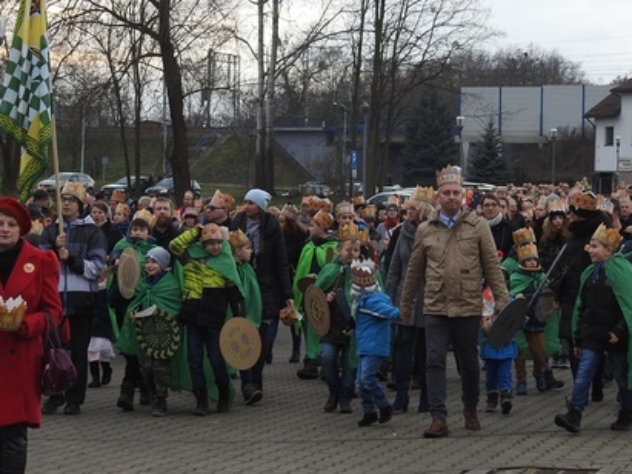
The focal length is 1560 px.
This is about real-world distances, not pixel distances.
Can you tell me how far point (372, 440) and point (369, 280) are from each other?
150 cm

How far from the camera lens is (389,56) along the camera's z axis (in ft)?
145

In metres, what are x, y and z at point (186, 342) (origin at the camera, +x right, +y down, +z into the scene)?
(-1.10, 0.90, 13.33)

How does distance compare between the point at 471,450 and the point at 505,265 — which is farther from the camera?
the point at 505,265

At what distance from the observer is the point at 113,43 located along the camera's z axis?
121 ft

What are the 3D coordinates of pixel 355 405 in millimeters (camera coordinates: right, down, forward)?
(359, 1511, 14058)

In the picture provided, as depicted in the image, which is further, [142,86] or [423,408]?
[142,86]

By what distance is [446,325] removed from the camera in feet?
39.1

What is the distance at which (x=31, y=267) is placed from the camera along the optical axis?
8472 millimetres

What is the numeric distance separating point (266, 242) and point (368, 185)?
32.1 m

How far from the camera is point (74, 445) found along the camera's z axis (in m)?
11.6

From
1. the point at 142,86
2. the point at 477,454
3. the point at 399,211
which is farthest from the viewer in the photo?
the point at 142,86

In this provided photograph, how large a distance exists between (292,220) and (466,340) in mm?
7116

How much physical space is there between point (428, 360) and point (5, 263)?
14.4ft

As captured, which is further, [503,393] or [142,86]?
[142,86]

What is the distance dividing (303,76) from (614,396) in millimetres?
28113

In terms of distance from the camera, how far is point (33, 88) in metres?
13.5

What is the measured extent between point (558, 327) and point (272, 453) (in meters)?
4.48

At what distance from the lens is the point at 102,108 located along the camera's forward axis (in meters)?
39.2

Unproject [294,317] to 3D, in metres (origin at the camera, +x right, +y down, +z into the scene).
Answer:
(-0.19, 0.71, 13.74)

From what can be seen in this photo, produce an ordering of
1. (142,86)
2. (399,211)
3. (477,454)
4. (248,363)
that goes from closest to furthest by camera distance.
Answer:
1. (477,454)
2. (248,363)
3. (399,211)
4. (142,86)

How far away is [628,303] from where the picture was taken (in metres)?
12.1

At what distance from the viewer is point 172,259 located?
13.5m
